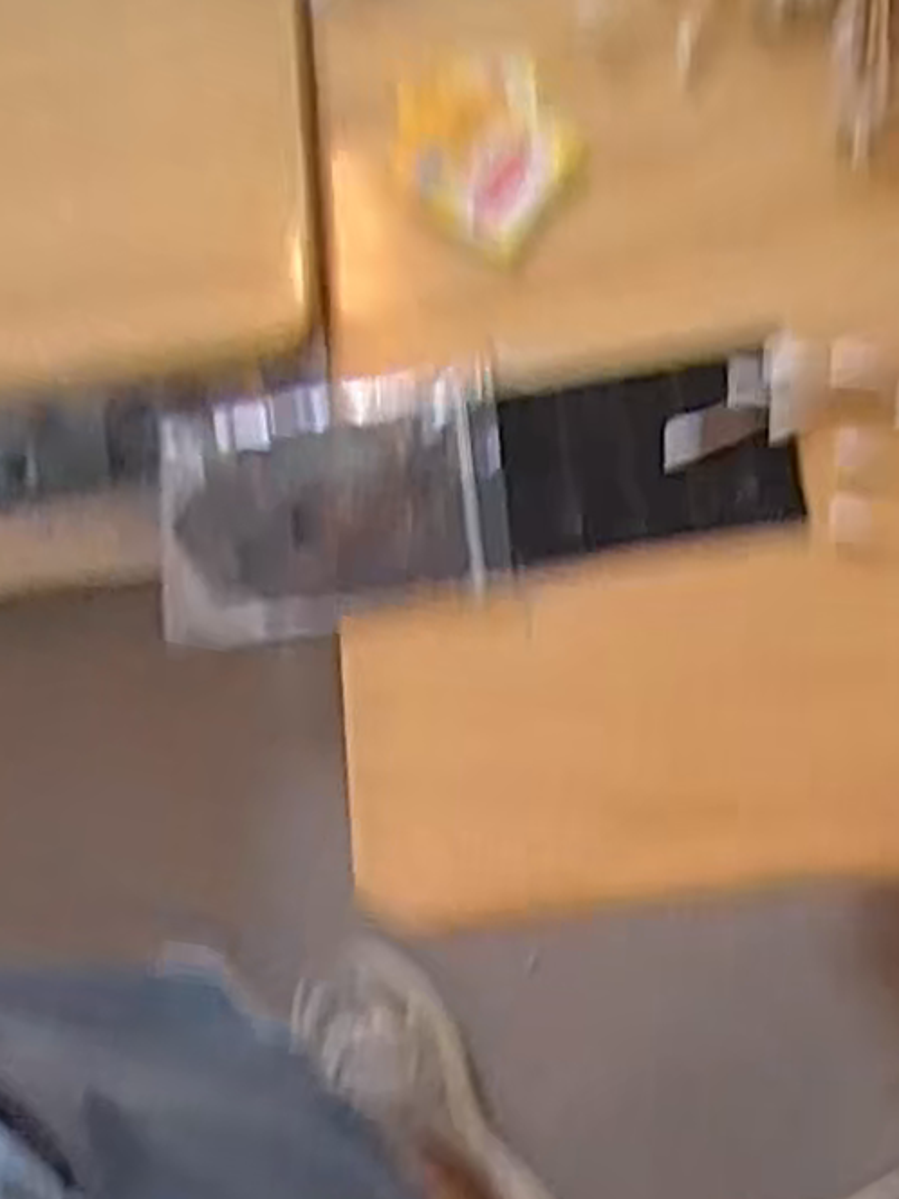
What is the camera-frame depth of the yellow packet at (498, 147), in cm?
41.3
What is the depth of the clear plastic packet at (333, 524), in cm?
39.6
